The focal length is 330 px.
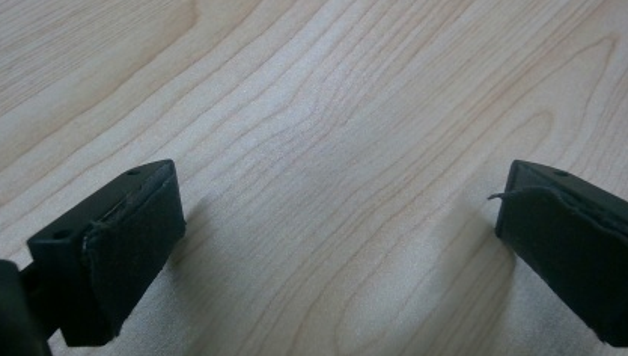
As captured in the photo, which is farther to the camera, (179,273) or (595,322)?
(179,273)

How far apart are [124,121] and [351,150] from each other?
0.261 ft

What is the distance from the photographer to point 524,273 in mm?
95

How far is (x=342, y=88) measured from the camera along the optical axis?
0.391 ft

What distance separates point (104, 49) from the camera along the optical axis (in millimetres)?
126

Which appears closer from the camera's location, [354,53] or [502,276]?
[502,276]

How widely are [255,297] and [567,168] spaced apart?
0.108 meters

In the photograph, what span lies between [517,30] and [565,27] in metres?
0.020

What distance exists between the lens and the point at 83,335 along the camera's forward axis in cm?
5.9

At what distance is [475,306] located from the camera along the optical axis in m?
0.091

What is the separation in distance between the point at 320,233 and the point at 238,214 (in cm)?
2.6

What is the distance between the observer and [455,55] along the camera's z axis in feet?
0.411

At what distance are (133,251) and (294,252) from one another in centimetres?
4.4

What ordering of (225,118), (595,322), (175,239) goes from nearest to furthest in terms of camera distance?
(595,322)
(175,239)
(225,118)

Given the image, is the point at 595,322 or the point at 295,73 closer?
the point at 595,322

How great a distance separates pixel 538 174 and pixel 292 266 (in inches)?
2.64

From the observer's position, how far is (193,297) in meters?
0.092

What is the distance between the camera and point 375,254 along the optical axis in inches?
3.81

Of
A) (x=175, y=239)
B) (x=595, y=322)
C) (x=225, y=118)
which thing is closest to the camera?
(x=595, y=322)

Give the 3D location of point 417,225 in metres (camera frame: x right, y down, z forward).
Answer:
(0.032, 0.015, 0.100)

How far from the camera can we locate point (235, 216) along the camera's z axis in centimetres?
10.1

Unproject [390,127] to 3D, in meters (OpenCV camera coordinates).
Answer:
(0.027, -0.017, 0.113)

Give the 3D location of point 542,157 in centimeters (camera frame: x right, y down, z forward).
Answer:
(7.7, -0.7, 10.9)
